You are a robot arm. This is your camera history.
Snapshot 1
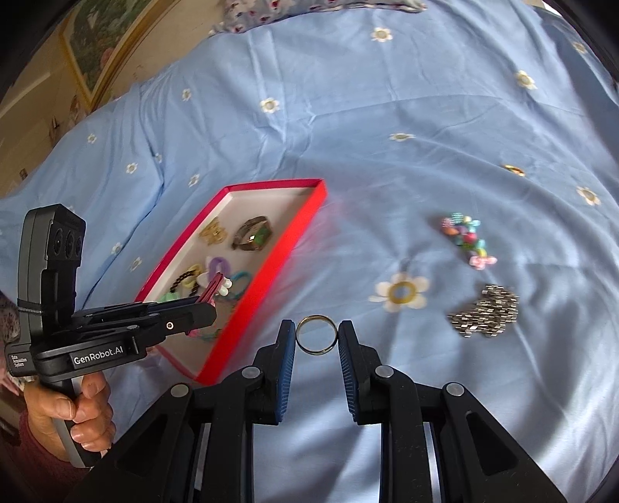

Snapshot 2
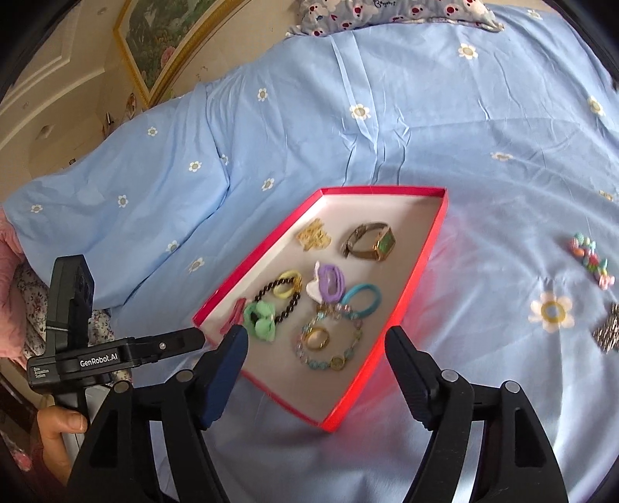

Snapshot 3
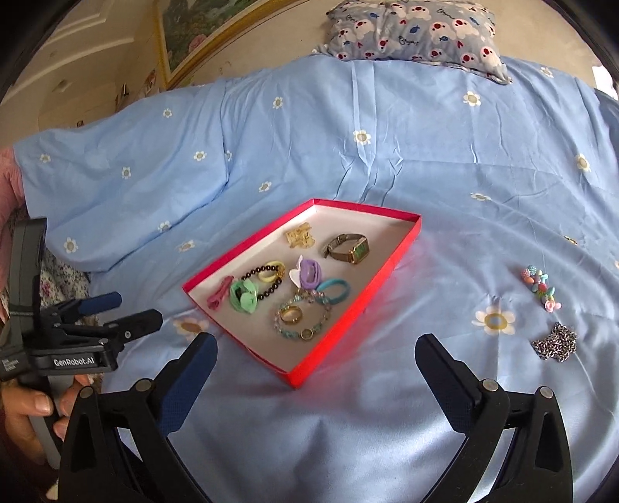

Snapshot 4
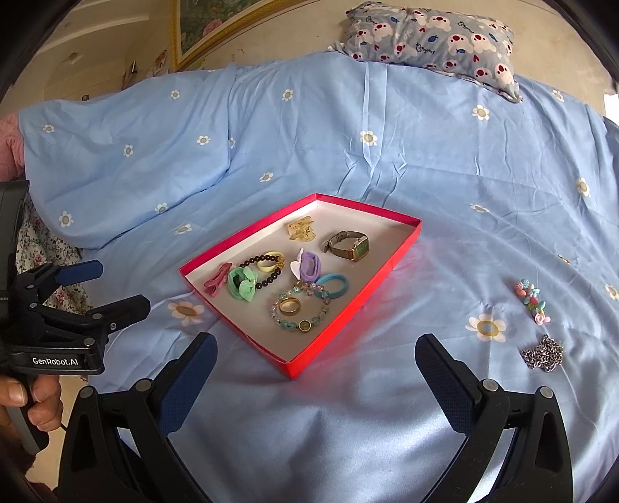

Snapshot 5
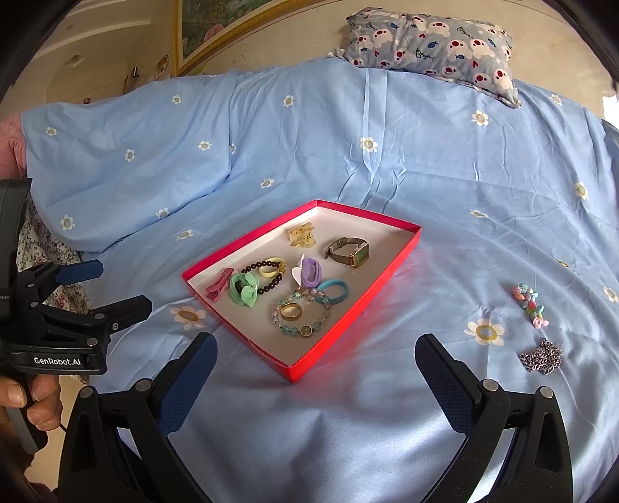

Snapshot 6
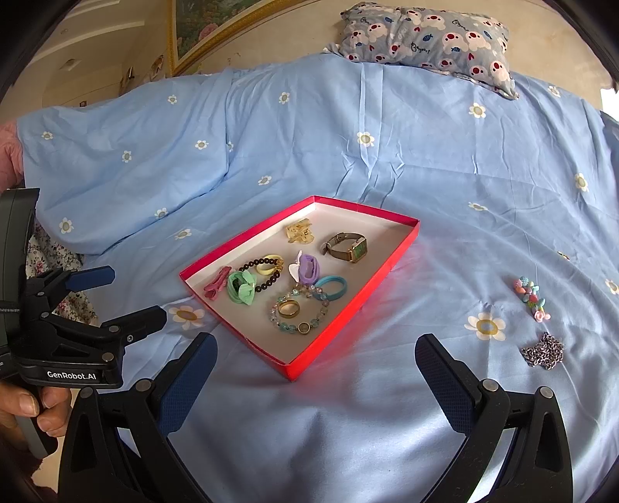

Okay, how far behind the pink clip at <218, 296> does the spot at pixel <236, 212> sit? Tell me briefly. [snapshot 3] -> Close to 31.6 cm.
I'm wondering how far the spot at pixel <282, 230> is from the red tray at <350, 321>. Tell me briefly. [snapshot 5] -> Around 23.5 cm, point to point.
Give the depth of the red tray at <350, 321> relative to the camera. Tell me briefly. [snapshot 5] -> The red tray at <350, 321> sits about 21.8 cm away.
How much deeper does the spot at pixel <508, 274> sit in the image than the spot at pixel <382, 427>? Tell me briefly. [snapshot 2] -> 4.1 cm more distance.
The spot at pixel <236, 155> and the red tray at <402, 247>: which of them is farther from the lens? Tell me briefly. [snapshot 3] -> The spot at pixel <236, 155> is more distant.
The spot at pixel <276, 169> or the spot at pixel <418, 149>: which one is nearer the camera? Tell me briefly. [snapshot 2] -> It's the spot at pixel <418, 149>.
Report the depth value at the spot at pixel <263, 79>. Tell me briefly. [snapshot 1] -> The camera is 45.1 cm from the spot at pixel <263, 79>.
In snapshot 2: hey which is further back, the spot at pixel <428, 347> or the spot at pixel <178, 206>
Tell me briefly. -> The spot at pixel <178, 206> is further.
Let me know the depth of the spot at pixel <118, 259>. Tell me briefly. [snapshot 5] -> Somewhere near 44.1 cm.
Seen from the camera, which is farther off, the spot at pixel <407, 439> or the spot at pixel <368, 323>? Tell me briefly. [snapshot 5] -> Looks like the spot at pixel <368, 323>.
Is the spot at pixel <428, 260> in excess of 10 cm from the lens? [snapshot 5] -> yes
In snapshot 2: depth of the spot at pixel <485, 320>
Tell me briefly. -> 14.1 cm or so.
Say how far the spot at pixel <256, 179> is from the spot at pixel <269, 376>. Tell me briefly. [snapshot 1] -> My estimate is 48.9 cm.
